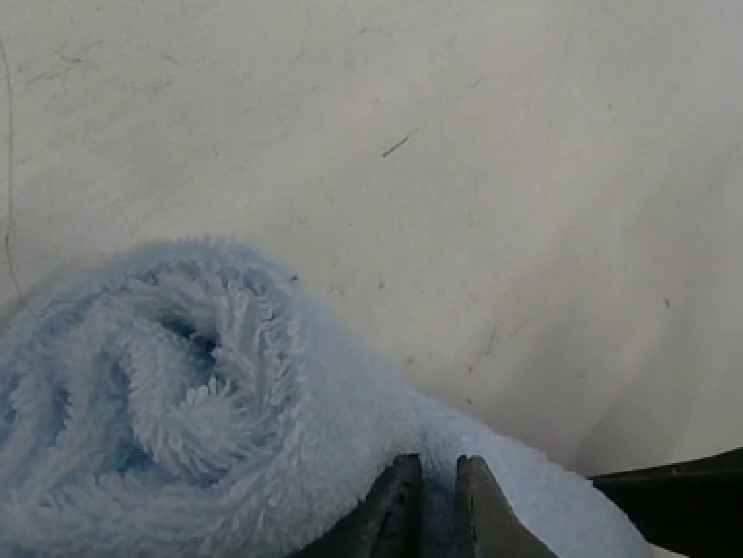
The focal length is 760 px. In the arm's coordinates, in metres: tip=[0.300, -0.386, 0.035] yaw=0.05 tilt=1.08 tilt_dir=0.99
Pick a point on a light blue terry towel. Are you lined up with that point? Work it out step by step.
Light blue terry towel: pixel (168, 426)
Where the gripper would land, going straight down: (439, 465)
Gap right in the picture ≈ -0.056 m
Gap up in the picture ≈ 0.015 m
Picture right, in the arm's axes = (cos(yaw), sin(yaw)) = (cos(0.05), sin(0.05)) = (0.999, 0.050)
Picture up, in the arm's axes = (-sin(yaw), cos(yaw)) = (-0.050, 0.999)
Move = gap right · picture right + gap up · picture up = -0.056 · (0.999, 0.050) + 0.015 · (-0.050, 0.999) = (-0.057, 0.012) m
Target = tip + move = (0.300, -0.386) + (-0.057, 0.012) = (0.243, -0.374) m
Length of the move = √((-0.057)² + 0.012²) = 0.058 m
Lined up (within 0.02 m)? 0.058 ≥ 0.02, so no
